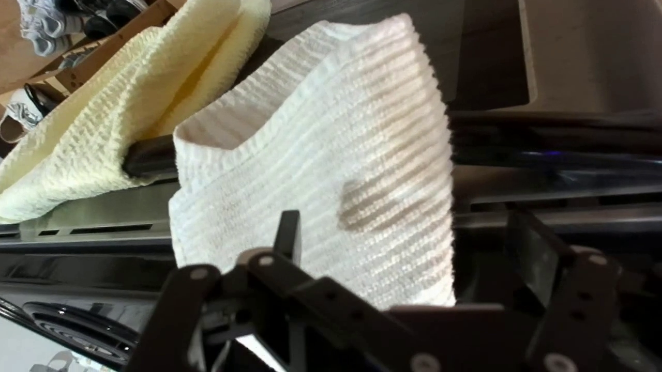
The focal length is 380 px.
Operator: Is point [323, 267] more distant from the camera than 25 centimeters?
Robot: nope
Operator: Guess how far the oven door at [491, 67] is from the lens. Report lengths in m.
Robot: 0.286 meters
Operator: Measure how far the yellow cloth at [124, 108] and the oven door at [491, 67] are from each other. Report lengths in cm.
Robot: 29.8 centimeters
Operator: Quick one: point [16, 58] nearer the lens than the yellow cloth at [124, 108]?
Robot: nope
